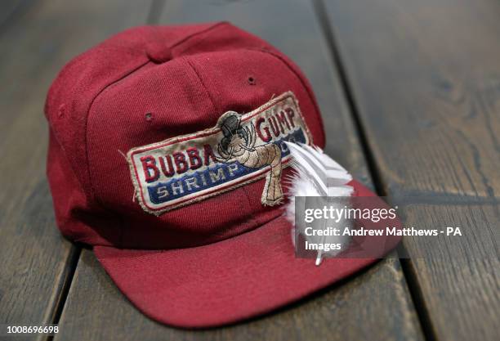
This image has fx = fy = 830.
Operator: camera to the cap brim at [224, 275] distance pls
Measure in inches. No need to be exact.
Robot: 20in
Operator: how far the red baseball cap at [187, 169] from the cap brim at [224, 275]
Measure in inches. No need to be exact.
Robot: 3in
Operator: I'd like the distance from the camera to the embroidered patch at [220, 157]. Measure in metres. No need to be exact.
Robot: 0.52m
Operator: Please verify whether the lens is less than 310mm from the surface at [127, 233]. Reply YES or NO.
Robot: NO
